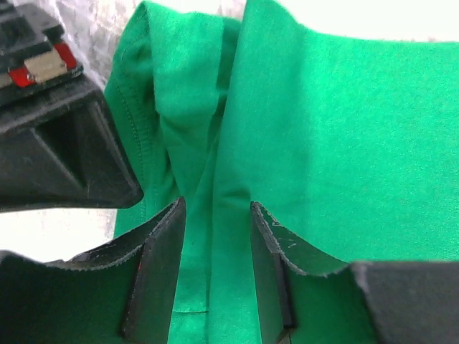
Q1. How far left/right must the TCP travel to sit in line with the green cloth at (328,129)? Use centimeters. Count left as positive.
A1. -6.4

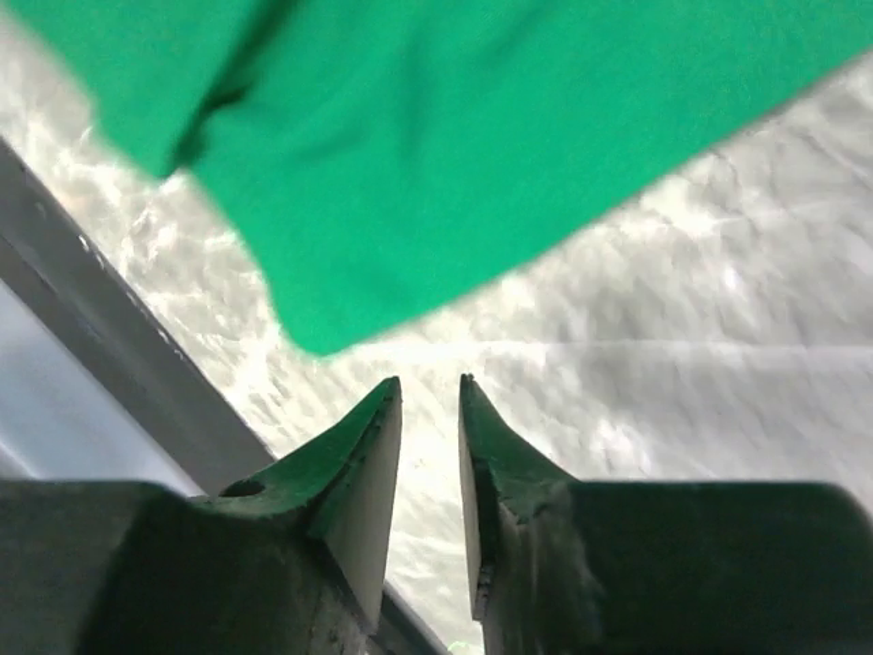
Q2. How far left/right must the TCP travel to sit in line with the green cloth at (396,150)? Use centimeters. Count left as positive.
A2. +1.1

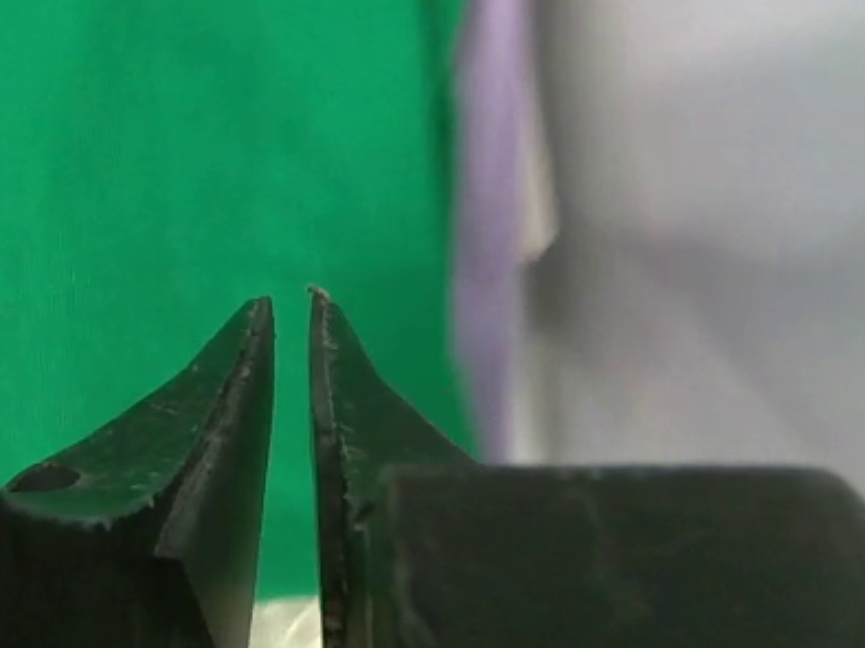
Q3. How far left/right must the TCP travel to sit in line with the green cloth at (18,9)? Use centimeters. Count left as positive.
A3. +6.5

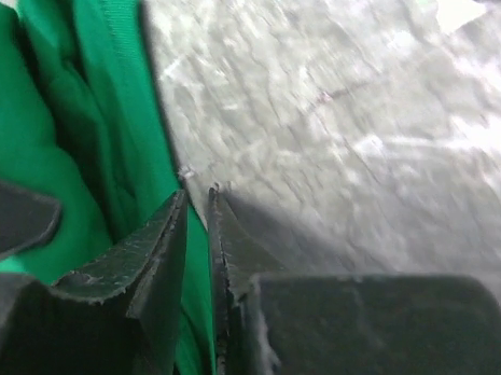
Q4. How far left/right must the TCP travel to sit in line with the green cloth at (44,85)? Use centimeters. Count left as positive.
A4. +6.2

